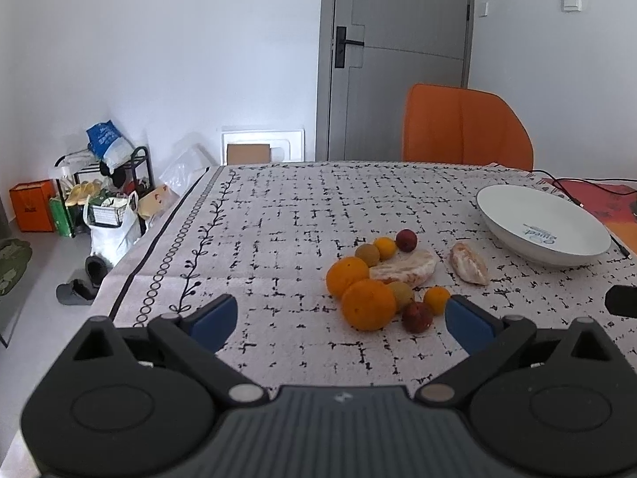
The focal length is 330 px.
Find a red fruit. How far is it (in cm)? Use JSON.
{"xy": [417, 318], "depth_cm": 24.3}
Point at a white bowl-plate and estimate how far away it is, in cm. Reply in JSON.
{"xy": [549, 230], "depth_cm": 40.3}
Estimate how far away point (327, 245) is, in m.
0.35
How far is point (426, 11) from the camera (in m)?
1.52
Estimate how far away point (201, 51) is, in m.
1.47
